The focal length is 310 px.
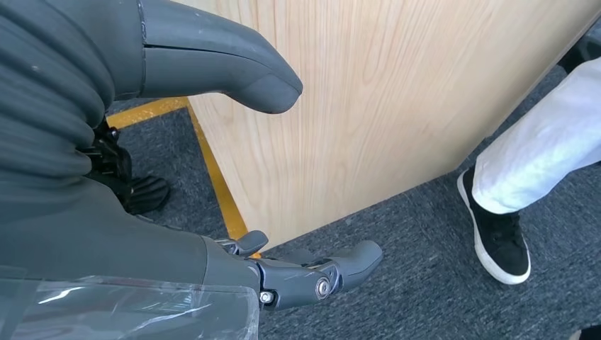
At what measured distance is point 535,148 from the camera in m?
0.52

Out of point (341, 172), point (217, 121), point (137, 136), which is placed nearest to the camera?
point (217, 121)

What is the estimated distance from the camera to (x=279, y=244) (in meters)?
0.79

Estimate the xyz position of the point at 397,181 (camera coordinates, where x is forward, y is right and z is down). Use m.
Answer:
(0.759, 0.243, 0.019)

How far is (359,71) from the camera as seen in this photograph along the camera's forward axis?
1.133 ft

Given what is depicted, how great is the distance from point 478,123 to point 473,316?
1.466 feet

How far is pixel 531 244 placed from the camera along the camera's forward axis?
0.79 m

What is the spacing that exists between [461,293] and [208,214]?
0.68 meters

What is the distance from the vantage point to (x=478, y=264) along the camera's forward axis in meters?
0.77

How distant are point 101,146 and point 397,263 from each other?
0.69 meters

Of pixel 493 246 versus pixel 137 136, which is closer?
pixel 493 246

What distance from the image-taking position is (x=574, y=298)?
726 mm

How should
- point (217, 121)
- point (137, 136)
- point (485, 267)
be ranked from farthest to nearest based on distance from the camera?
point (137, 136)
point (485, 267)
point (217, 121)

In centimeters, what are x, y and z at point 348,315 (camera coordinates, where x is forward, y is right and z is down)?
(71.5, 11.5, 33.3)

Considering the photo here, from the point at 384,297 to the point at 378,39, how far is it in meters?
0.62

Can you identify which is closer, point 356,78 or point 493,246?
point 356,78

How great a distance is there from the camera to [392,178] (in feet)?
2.34

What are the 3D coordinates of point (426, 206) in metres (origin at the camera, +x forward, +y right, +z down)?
(0.845, 0.352, 0.090)

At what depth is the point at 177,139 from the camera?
38.42 inches

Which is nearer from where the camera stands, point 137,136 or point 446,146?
point 446,146

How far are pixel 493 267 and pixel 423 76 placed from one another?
55.8 centimetres

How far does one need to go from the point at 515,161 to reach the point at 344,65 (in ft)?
1.39

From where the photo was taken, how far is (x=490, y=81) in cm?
50.2
